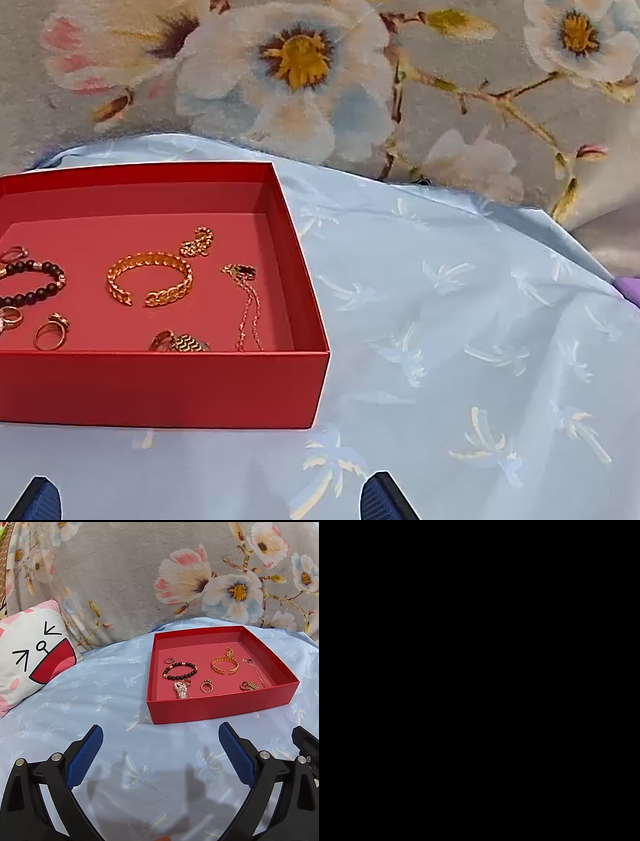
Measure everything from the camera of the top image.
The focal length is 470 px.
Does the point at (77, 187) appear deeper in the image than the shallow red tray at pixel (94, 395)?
yes

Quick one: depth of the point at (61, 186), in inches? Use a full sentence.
The camera sees the point at (61, 186) at a depth of 14.2 in.

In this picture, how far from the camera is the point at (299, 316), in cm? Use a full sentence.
The point at (299, 316) appears at a camera distance of 26.0 cm.

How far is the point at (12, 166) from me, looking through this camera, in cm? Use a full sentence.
From where the picture was taken, the point at (12, 166) is about 46.3 cm away.

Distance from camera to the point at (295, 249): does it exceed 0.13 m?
yes

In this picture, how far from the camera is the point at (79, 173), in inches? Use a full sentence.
The point at (79, 173) sits 14.2 in from the camera.

